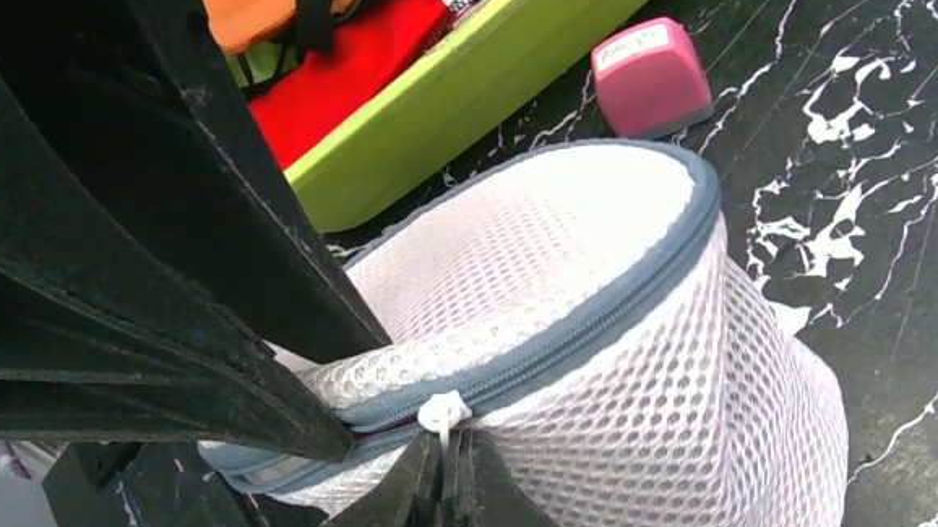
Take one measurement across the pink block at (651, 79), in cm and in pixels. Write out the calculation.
Actual size ≈ 4.1 cm
Endpoints: (599, 101), (698, 61)
Apparent size = √((698 - 599)² + (101 - 61)²) = 107 px
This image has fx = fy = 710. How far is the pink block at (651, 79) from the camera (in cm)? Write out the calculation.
Depth = focal length × actual size / apparent size = 710 × 4.1 / 107 = 27.2 cm
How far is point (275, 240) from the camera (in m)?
0.14
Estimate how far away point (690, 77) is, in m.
0.28
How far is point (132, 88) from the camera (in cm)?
11.6
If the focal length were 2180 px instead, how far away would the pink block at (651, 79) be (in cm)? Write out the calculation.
Depth = focal length × actual size / apparent size = 2180 × 4.1 / 107 = 83.5 cm
